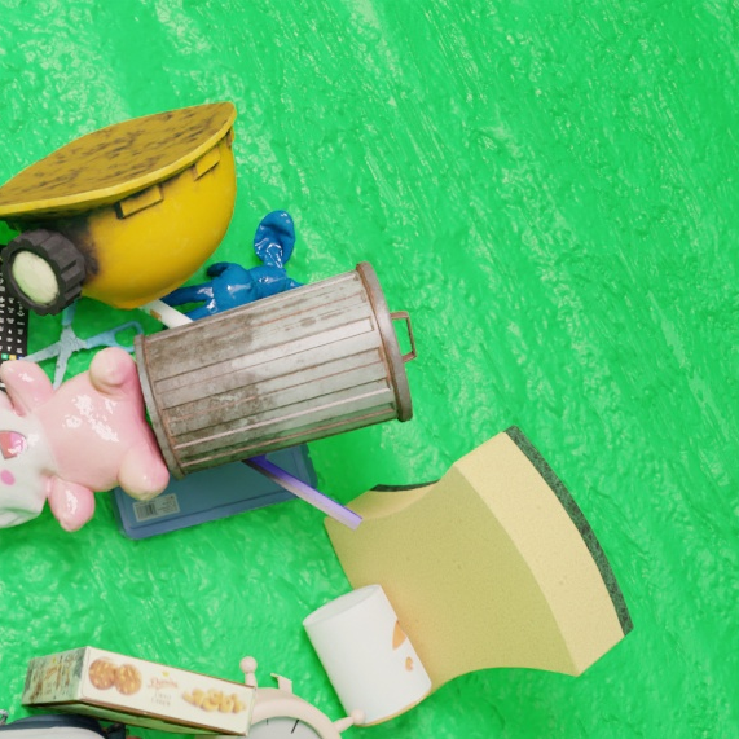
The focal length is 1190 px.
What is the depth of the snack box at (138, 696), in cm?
94.3
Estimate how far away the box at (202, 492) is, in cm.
105.8
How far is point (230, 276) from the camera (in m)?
1.073
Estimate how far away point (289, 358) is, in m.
0.879
